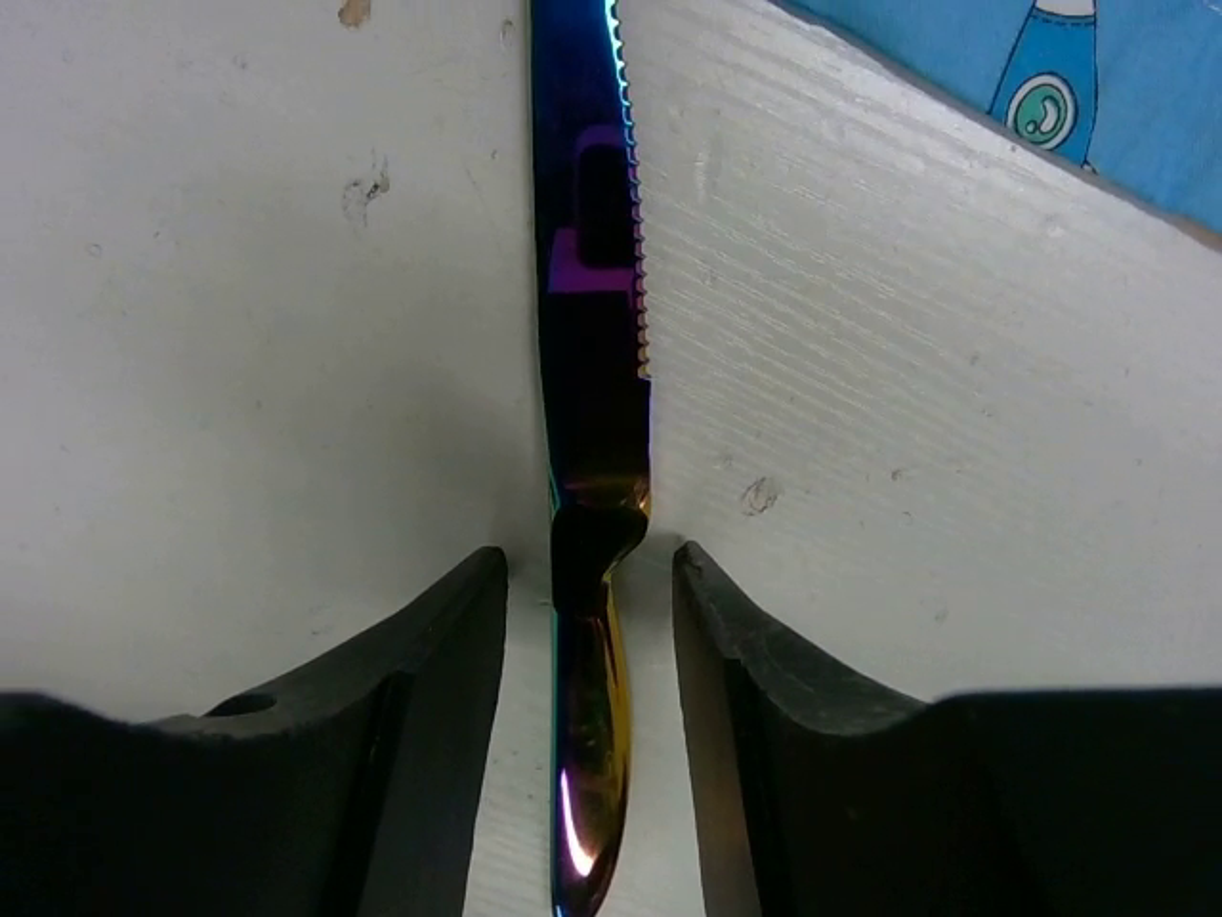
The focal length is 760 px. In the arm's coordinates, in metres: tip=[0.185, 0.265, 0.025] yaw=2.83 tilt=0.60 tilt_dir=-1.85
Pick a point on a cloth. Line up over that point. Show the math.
Cloth: at (1104, 85)
Going straight down, the gripper lands at: (588, 561)
Offset right in the image: about 0.085 m
Offset up in the image: about 0.084 m
Image right, in the arm's axes = (cos(yaw), sin(yaw)) = (cos(2.83), sin(2.83)) = (-0.952, 0.307)
Image up, in the arm's axes = (-sin(yaw), cos(yaw)) = (-0.307, -0.952)
Move = offset right * image right + offset up * image up = 0.085 * (-0.952, 0.307) + 0.084 * (-0.307, -0.952) = (-0.107, -0.054) m
Goal = tip + move = (0.185, 0.265) + (-0.107, -0.054) = (0.078, 0.211) m
Distance to move = sqrt((-0.107)^2 + (-0.054)^2) = 0.120 m
Lined up before moving (within 0.02 m)? 0.120 >= 0.02, so no
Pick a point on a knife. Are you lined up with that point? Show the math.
Knife: at (587, 218)
Going straight down, the gripper lands at: (588, 561)
Offset right in the image: about 0.001 m
Offset up in the image: about 0.065 m
Image right, in the arm's axes = (cos(yaw), sin(yaw)) = (cos(2.83), sin(2.83)) = (-0.952, 0.307)
Image up, in the arm's axes = (-sin(yaw), cos(yaw)) = (-0.307, -0.952)
Move = offset right * image right + offset up * image up = 0.001 * (-0.952, 0.307) + 0.065 * (-0.307, -0.952) = (-0.021, -0.062) m
Goal = tip + move = (0.185, 0.265) + (-0.021, -0.062) = (0.164, 0.203) m
Distance to move = sqrt((-0.021)^2 + (-0.062)^2) = 0.065 m
Lined up (within 0.02 m)? 0.065 >= 0.02, so no
